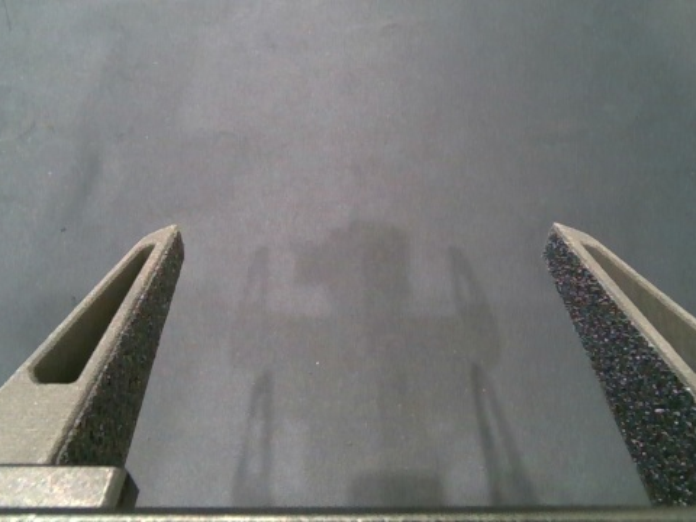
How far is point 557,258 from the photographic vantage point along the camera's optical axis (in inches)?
4.93

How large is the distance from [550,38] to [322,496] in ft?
1.02

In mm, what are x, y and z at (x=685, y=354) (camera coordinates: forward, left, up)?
(93, -64, -18)

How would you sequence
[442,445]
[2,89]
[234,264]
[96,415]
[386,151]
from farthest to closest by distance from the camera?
[2,89] > [386,151] > [234,264] > [442,445] > [96,415]

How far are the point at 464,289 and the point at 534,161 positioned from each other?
92mm

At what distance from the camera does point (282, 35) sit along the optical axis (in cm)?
32.1

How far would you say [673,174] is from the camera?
0.28 meters

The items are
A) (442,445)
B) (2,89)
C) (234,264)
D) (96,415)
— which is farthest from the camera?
(2,89)

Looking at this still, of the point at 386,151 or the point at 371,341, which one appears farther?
the point at 386,151

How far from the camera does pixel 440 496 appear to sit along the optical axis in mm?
209

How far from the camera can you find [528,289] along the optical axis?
0.812 ft

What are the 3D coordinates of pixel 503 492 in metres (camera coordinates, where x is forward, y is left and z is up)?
(0.210, -0.068, -0.102)

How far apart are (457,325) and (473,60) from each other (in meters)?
0.18

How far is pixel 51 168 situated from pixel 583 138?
322mm

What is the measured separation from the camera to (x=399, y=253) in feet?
0.84

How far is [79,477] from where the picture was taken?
0.06 m

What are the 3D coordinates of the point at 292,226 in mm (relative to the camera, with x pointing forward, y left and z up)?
(262, 32, 19)

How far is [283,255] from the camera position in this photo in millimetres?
255

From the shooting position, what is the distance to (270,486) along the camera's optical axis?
0.21m

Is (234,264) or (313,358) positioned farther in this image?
(234,264)

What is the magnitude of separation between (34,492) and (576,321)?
0.11 meters

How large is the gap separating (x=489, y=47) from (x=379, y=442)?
0.846ft

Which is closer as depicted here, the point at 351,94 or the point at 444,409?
the point at 444,409
